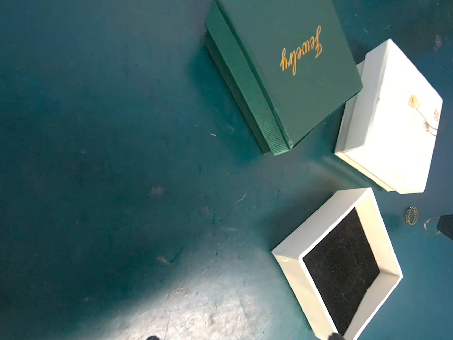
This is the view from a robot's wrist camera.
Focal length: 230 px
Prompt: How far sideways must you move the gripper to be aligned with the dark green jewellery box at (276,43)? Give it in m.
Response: Right by 0.019 m.

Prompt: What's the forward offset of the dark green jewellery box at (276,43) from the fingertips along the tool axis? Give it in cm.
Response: About 9.6 cm.

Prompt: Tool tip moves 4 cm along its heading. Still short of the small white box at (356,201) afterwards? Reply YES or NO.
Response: YES.

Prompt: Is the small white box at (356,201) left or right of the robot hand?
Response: Right.

